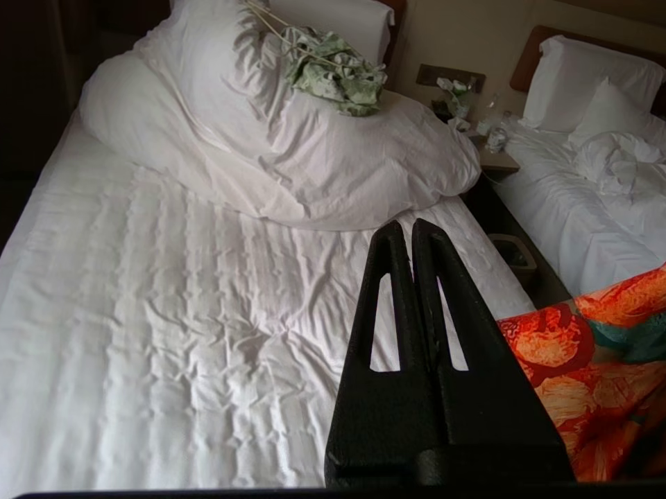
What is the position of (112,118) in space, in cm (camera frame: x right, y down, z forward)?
(-58.2, -35.0, 125.0)

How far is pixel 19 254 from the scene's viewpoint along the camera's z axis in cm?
95.9

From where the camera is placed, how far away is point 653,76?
2.16 meters

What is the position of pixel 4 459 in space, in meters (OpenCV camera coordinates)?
(-0.458, 0.296, 0.663)

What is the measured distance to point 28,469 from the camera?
658 mm

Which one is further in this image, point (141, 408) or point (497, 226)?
point (497, 226)

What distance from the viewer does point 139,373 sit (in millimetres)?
798

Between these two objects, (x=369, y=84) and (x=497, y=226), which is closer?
(x=369, y=84)

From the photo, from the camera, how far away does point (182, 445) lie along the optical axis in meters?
0.71

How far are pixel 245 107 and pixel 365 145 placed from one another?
312 mm

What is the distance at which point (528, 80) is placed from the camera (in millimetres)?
2227

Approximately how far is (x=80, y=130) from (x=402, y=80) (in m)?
1.42

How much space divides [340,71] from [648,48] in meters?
2.17

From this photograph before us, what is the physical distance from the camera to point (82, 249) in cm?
99.5

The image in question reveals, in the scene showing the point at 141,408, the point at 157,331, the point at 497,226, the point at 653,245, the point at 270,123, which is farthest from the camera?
the point at 497,226

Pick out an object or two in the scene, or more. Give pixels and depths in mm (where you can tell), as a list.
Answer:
- nightstand (492,156): 2084 mm
- small bin (513,254)

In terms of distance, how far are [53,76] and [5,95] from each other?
1.804 ft

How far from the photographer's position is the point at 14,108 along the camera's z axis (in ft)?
6.15
